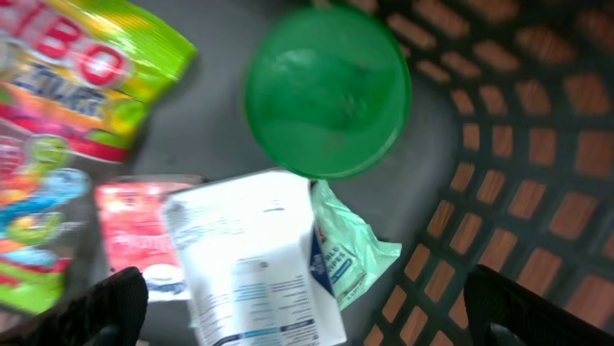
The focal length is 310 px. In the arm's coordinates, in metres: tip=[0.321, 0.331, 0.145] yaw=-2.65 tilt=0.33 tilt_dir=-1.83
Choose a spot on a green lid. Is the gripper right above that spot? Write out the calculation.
Green lid: at (329, 89)
Spot straight below the gripper: (266, 186)
Offset right in the image ~ 0.016 m
Offset up in the image ~ 0.060 m
Image right, in the arm's axes = (cos(yaw), sin(yaw)) = (cos(-2.65), sin(-2.65)) = (-0.882, -0.472)
Image up, in the arm's axes = (-sin(yaw), cos(yaw)) = (0.472, -0.882)
Move = offset right * image right + offset up * image up = 0.016 * (-0.882, -0.472) + 0.060 * (0.472, -0.882) = (0.014, -0.060) m
Target = tip + move = (0.321, 0.331) + (0.014, -0.060) = (0.335, 0.271) m
Distance to move = sqrt(0.014**2 + (-0.060)**2) = 0.062 m
Lined up (within 0.02 m)? 0.062 >= 0.02, so no
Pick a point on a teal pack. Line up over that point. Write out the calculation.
Teal pack: at (359, 256)
Spot straight below the gripper: (266, 186)
Offset right in the image ~ 0.057 m
Offset up in the image ~ -0.042 m
Image right, in the arm's axes = (cos(yaw), sin(yaw)) = (cos(-2.65), sin(-2.65)) = (-0.882, -0.472)
Image up, in the arm's axes = (-sin(yaw), cos(yaw)) = (0.472, -0.882)
Move = offset right * image right + offset up * image up = 0.057 * (-0.882, -0.472) + (-0.042) * (0.472, -0.882) = (-0.070, 0.010) m
Target = tip + move = (0.321, 0.331) + (-0.070, 0.010) = (0.251, 0.341) m
Distance to move = sqrt((-0.070)**2 + 0.010**2) = 0.071 m
Lined up before the move (within 0.02 m)? 0.071 >= 0.02, so no
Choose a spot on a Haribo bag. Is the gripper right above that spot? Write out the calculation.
Haribo bag: at (94, 57)
Spot straight below the gripper: (266, 186)
Offset right in the image ~ -0.085 m
Offset up in the image ~ 0.076 m
Image right, in the arm's axes = (cos(yaw), sin(yaw)) = (cos(-2.65), sin(-2.65)) = (-0.882, -0.472)
Image up, in the arm's axes = (-sin(yaw), cos(yaw)) = (0.472, -0.882)
Move = offset right * image right + offset up * image up = -0.085 * (-0.882, -0.472) + 0.076 * (0.472, -0.882) = (0.111, -0.027) m
Target = tip + move = (0.321, 0.331) + (0.111, -0.027) = (0.432, 0.304) m
Distance to move = sqrt(0.111**2 + (-0.027)**2) = 0.114 m
Lined up (within 0.02 m)? 0.114 >= 0.02, so no
